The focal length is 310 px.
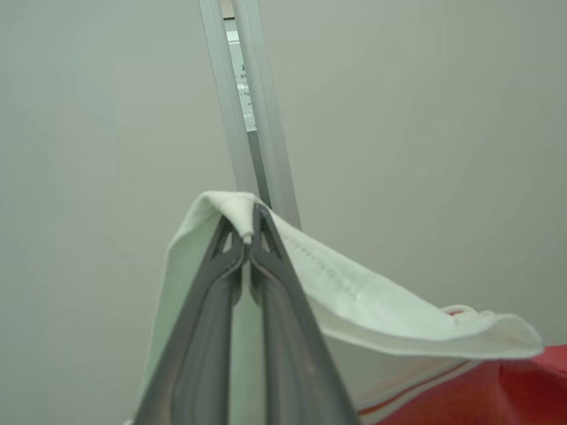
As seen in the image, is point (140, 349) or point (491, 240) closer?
point (140, 349)

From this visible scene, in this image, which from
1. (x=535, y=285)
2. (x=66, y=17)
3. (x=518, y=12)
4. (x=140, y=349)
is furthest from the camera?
(x=535, y=285)

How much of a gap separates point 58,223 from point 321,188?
0.34 m

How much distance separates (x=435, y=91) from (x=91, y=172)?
0.46 metres

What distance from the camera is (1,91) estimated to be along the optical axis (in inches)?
11.23

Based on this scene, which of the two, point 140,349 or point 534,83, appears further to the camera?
point 534,83

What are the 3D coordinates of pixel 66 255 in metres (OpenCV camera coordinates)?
(-0.266, 0.055, 0.341)

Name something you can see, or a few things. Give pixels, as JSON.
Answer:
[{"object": "garment", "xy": [556, 382]}]

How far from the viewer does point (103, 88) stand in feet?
1.07

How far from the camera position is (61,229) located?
0.34 metres

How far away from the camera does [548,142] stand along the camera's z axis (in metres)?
0.50

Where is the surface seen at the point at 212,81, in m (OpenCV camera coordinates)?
(-0.088, -0.165, 0.366)

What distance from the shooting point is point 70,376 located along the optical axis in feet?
1.15

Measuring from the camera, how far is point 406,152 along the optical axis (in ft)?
1.46

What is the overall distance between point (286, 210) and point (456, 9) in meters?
0.36

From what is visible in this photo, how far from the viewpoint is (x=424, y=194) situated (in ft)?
1.52

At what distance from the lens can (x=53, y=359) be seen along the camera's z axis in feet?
1.12

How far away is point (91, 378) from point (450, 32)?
0.66m
